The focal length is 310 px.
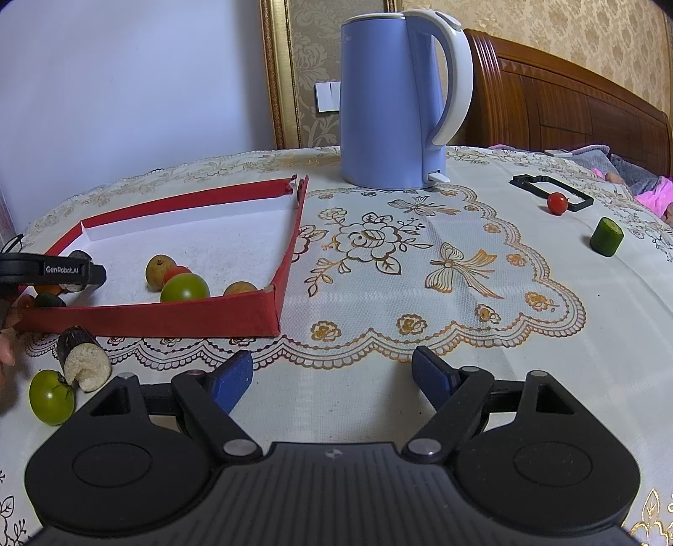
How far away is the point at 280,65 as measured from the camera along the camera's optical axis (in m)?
0.700

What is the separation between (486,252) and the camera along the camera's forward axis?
245mm

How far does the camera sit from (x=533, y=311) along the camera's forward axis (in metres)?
0.183

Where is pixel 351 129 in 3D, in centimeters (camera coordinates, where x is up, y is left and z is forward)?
(19.1, -2.2, 36.4)

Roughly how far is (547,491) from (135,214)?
0.420m

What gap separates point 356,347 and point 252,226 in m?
0.186

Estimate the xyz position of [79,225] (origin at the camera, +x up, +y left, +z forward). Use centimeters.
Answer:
(7.5, 34.4, 31.9)

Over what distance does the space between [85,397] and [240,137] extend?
91.3 cm

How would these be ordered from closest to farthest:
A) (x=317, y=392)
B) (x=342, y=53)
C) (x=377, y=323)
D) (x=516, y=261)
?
1. (x=317, y=392)
2. (x=377, y=323)
3. (x=516, y=261)
4. (x=342, y=53)

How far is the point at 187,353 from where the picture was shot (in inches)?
7.03

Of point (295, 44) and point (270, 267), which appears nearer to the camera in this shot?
point (270, 267)

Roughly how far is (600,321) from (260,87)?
977 millimetres

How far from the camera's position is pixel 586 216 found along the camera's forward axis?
0.984ft

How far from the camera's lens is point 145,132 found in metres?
0.798

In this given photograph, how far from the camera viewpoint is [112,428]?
0.052 meters

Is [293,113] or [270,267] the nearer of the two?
[270,267]

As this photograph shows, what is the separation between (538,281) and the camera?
20.8 centimetres

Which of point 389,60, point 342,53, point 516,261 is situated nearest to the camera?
point 516,261

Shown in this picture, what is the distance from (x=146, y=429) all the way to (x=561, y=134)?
1.332 metres

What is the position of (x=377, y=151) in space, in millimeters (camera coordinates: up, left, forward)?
(155, -53, 354)

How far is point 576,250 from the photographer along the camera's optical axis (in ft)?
0.786

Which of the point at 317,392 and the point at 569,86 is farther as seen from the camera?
the point at 569,86

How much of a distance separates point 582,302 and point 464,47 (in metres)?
0.270
